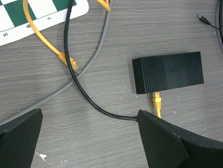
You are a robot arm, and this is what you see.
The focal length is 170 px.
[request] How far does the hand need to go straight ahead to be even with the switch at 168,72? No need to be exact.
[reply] 143 mm
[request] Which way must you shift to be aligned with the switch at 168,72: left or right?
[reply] right
